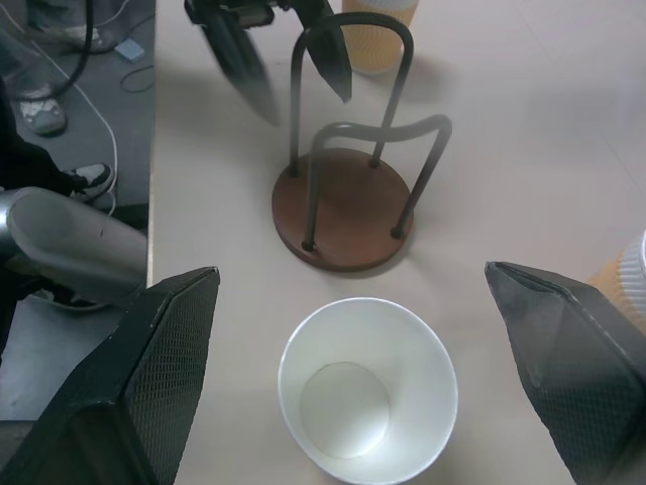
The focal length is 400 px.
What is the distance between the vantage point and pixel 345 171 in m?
0.315

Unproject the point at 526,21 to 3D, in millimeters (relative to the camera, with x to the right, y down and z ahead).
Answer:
(235, -251, 445)

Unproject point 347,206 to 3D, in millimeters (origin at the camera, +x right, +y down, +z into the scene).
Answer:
(22, -28, 300)

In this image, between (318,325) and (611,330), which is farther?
(318,325)

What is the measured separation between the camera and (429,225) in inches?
11.85

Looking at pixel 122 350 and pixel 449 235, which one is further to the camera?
pixel 449 235

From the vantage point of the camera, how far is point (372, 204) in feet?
0.993

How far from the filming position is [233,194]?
30.0 centimetres

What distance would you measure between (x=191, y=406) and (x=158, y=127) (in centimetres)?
30.1

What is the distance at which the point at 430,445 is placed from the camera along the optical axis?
0.166m

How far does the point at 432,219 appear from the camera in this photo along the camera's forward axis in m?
0.304

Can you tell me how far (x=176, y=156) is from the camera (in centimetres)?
31.5

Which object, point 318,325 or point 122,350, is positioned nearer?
point 122,350

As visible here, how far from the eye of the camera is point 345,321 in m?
0.208

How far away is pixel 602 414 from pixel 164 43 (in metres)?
0.430

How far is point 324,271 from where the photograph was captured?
27.7cm

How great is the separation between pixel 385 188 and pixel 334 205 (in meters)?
0.044

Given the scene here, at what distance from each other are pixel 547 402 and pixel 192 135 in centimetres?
31.3

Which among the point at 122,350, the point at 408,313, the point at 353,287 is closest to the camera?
the point at 122,350

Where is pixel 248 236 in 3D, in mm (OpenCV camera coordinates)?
(-50, -5, 284)

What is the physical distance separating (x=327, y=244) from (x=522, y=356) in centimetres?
20.3

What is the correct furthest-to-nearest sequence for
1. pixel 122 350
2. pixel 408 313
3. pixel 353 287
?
1. pixel 353 287
2. pixel 408 313
3. pixel 122 350

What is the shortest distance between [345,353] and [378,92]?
0.239 metres
